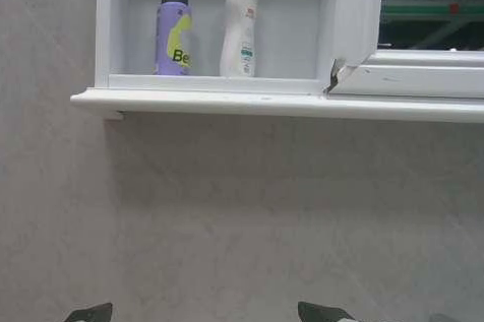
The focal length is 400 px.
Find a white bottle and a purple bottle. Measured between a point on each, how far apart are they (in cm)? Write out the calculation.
White bottle: pixel (239, 55), depth ≈ 51.1 cm
Purple bottle: pixel (174, 15), depth ≈ 51.1 cm
Gap across the image ≈ 9.8 cm
Depth gap = 51.1 − 51.1 = 0.0 cm
Distance = √(gap across the image² + depth gap²) = √(9.8² + 0.0²) = 9.8 cm
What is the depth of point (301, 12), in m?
0.552
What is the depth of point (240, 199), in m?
0.589
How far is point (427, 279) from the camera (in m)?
0.576
